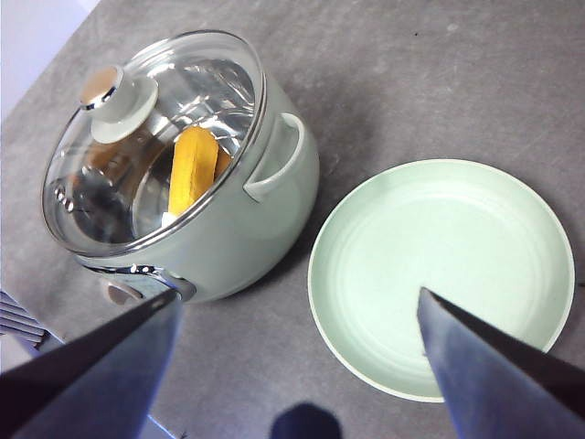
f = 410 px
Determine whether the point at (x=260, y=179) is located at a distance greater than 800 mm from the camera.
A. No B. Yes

A

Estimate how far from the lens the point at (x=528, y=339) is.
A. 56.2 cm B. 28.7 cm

B

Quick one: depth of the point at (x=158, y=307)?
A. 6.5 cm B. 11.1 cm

B

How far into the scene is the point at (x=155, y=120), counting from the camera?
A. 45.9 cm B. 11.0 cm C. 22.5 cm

A

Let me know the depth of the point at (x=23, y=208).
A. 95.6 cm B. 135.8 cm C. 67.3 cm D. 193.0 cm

C

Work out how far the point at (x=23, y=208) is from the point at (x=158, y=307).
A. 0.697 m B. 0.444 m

A

